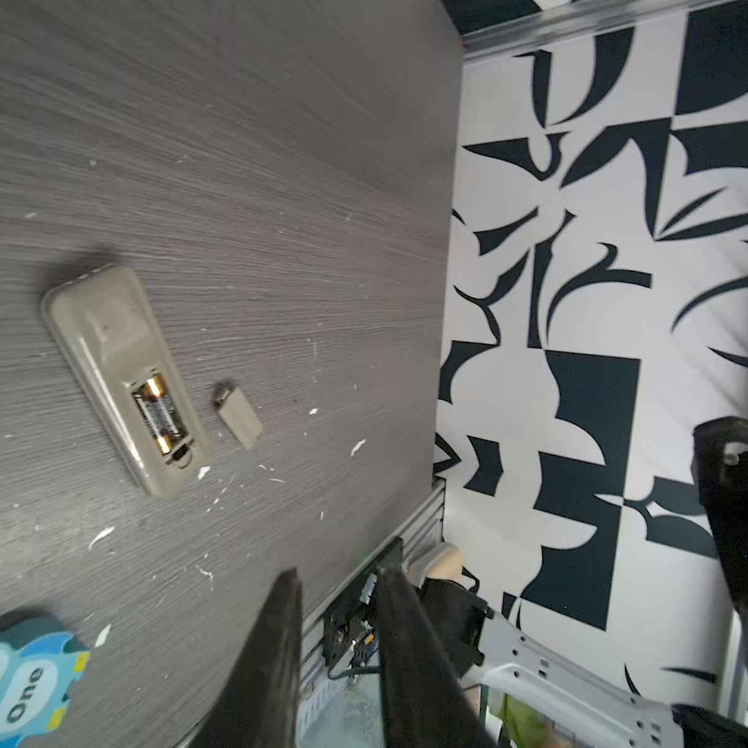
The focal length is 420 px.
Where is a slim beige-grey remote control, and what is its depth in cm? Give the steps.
Location: (126, 382)
Edge pixels: (79, 276), (185, 480)
Size in pixels = √((185 − 79)² + (480 − 276)²) = 230 px
Real size ≈ 13.0 cm
Depth = focal length × real size / size in pixels = 420 × 13.0 / 230 = 23.7 cm
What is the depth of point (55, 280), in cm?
21.4
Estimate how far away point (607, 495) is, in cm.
67.3
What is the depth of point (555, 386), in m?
0.70
